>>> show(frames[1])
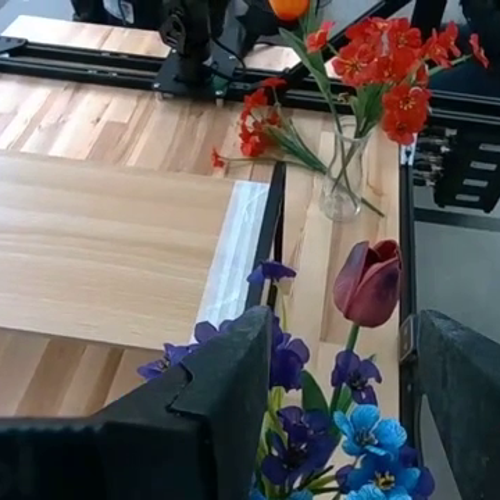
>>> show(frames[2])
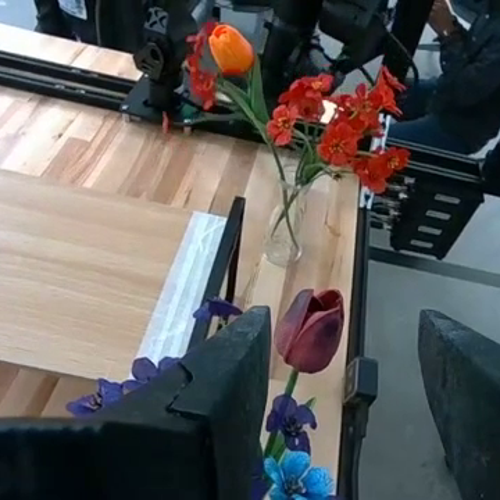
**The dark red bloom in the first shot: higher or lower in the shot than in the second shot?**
lower

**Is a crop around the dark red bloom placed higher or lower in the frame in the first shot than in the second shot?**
lower

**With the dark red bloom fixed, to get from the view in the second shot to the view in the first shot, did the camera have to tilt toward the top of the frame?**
yes

